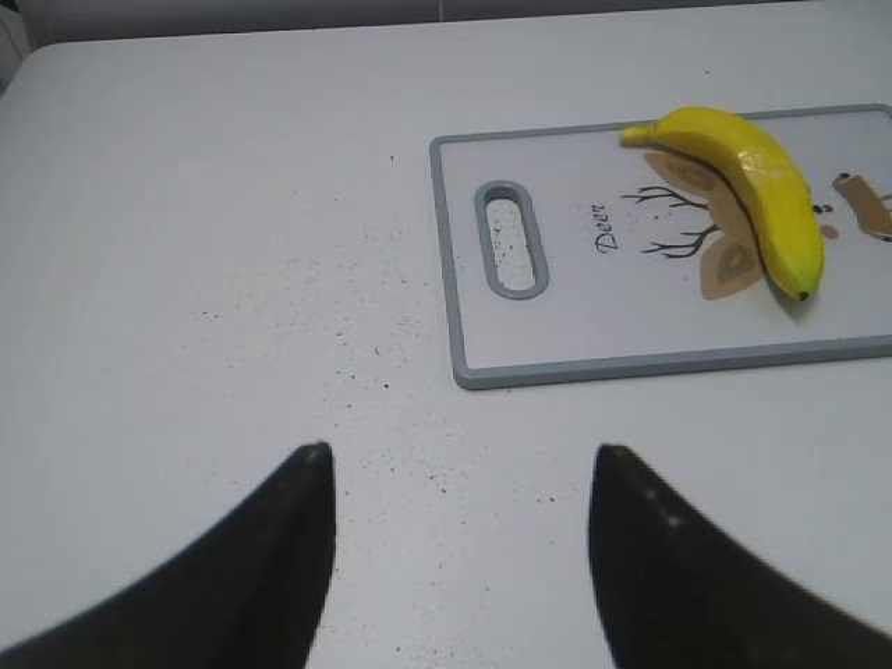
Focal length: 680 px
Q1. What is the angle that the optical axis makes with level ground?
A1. about 54 degrees

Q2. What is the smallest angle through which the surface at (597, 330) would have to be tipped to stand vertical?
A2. about 89 degrees

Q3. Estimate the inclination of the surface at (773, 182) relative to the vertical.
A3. about 79 degrees

